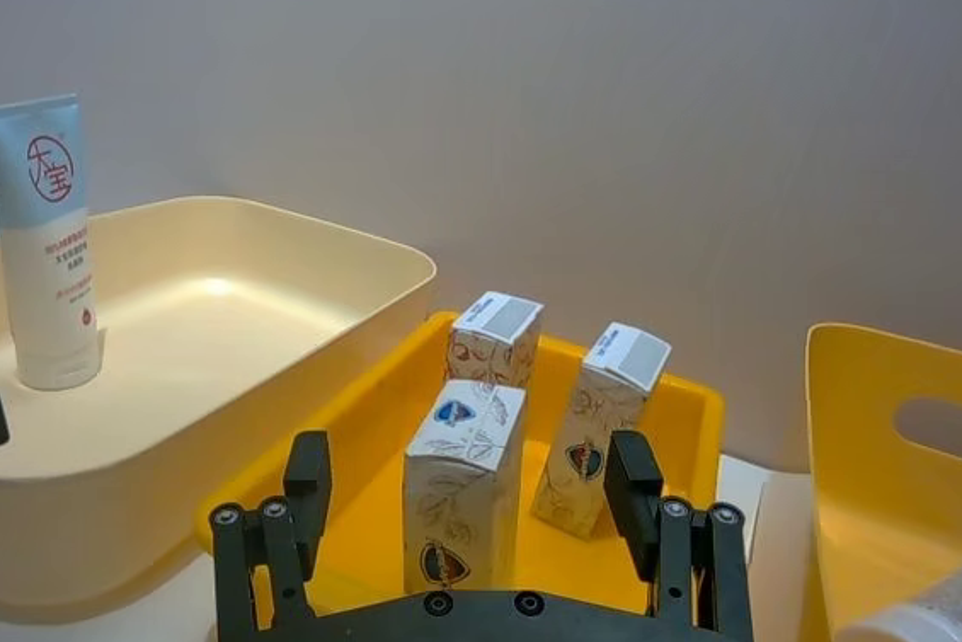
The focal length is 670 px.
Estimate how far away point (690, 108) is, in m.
0.399
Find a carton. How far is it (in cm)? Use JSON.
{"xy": [624, 361], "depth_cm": 32.5}
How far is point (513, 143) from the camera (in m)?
0.458
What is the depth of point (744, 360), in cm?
43.3
